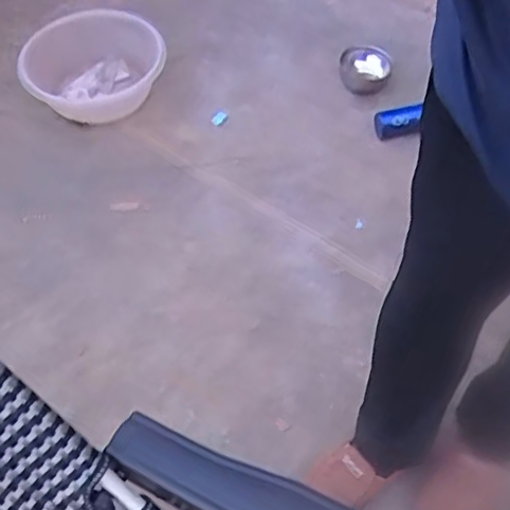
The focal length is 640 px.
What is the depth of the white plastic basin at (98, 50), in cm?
151.6
